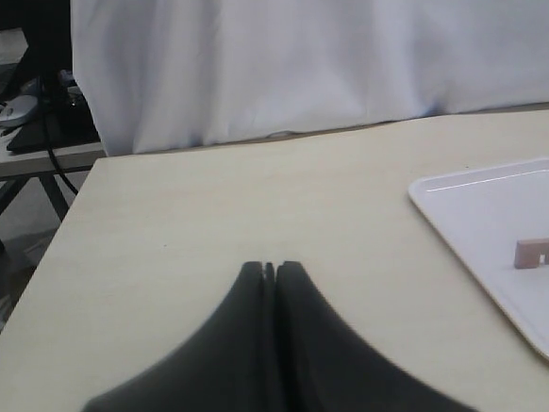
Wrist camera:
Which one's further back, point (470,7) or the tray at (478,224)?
point (470,7)

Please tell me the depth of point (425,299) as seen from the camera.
14.9 in

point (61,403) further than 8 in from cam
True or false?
true

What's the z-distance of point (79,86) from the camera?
25.4 in

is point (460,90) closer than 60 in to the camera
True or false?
true

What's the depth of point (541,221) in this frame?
17.3 in

